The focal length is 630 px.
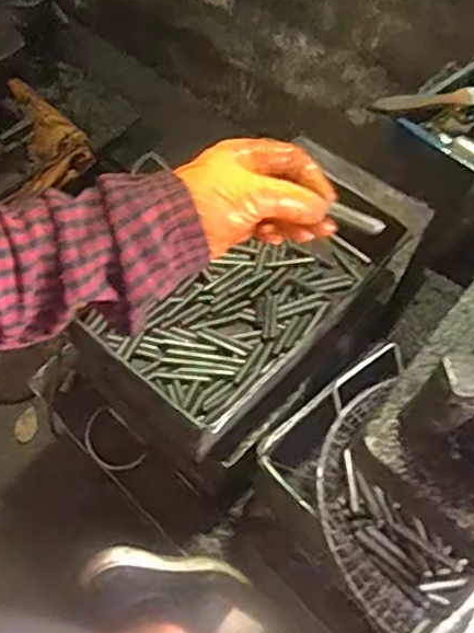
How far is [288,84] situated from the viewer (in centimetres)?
179.0

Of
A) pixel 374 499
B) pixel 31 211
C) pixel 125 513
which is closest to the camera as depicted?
pixel 31 211

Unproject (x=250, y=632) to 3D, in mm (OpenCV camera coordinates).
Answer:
(6, 413, 912)

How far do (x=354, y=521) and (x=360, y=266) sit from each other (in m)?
0.407

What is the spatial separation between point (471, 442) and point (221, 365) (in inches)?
17.45

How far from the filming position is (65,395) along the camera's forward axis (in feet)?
3.456

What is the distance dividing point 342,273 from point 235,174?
2.083ft

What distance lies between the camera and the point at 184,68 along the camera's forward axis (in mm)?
1985

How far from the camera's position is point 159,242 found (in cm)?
41.7

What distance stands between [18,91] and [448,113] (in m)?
0.921

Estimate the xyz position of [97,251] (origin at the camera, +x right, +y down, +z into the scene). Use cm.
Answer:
(-9.4, -4.4, 40.8)

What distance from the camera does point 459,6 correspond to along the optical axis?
1370mm

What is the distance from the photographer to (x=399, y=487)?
0.506 metres

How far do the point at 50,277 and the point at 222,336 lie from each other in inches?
21.74

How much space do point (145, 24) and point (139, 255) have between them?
1.766 metres

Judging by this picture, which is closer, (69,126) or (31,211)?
(31,211)

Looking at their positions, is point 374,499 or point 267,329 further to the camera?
point 267,329

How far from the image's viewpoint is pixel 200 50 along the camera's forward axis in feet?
6.249

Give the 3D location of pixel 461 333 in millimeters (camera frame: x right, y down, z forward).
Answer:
(178, 9, 575)

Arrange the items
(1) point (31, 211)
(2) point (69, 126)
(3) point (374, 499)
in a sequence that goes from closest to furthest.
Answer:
(1) point (31, 211) < (3) point (374, 499) < (2) point (69, 126)

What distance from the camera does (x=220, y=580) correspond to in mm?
894

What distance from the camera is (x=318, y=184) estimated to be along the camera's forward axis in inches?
19.13
